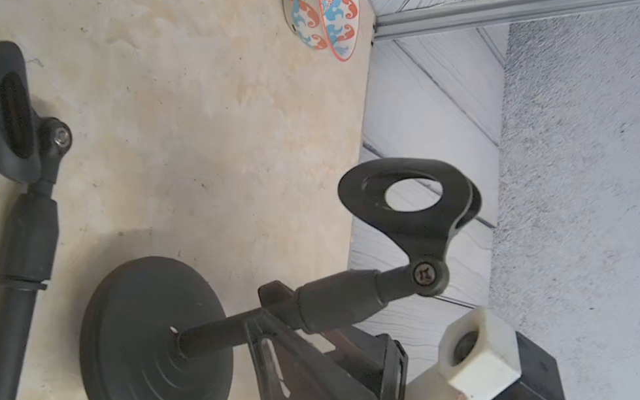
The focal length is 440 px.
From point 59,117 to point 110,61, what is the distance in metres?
0.052

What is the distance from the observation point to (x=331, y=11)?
1.746ft

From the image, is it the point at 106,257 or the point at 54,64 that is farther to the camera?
the point at 106,257

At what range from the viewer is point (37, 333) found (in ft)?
0.730

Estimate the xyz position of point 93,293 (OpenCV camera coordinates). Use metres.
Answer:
(-0.141, 0.055, 0.257)

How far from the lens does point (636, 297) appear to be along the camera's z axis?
2.181ft

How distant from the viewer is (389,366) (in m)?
0.247

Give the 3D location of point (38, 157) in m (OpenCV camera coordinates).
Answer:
(-0.136, -0.019, 0.199)

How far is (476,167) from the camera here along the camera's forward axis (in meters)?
0.768

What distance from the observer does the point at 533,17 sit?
76.2 cm

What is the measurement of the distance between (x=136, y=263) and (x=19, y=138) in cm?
10.1

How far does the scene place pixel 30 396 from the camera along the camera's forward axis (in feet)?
0.716

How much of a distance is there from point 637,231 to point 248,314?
65.8cm

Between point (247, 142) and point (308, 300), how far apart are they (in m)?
0.224

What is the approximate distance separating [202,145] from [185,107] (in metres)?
0.033

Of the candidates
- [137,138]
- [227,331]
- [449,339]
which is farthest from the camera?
[137,138]

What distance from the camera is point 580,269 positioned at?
0.693 meters

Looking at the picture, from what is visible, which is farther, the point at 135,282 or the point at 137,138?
the point at 137,138

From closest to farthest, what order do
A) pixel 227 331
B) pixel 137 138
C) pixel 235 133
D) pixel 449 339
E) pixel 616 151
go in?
pixel 449 339
pixel 227 331
pixel 137 138
pixel 235 133
pixel 616 151

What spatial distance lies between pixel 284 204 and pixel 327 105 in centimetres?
17.3

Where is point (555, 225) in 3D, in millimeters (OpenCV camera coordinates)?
(354, 40, 714)

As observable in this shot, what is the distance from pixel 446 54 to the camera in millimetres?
818

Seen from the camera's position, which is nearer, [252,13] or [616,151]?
[252,13]
